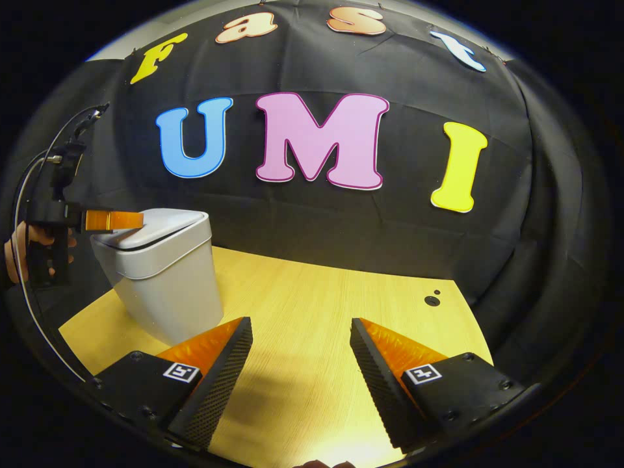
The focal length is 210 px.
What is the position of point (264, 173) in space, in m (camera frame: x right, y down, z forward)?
(-0.132, -0.196, 0.559)

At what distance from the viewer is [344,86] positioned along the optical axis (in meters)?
0.411

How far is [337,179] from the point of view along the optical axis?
539 millimetres

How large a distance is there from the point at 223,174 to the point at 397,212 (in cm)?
53.7

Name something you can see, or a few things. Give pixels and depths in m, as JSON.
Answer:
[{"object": "garbage bin", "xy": [162, 273], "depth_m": 0.257}, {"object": "tabletop", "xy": [325, 338], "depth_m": 0.436}]

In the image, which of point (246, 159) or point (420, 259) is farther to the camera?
point (420, 259)

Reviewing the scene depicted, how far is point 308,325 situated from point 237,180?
1.673ft

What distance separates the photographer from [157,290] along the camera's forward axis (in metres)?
0.253

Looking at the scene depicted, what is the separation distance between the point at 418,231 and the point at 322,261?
34.2 centimetres

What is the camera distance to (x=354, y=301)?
22.44 inches

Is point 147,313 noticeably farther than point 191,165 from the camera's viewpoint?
No

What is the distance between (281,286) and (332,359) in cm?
30.5

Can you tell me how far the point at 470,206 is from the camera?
0.505m

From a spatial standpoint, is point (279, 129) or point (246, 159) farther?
point (246, 159)

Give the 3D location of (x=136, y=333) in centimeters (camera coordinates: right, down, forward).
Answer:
(-44.2, 28.7, 32.3)

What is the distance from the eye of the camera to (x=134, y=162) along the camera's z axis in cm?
54.4

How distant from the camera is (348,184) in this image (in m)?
0.544

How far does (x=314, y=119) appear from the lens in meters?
0.463
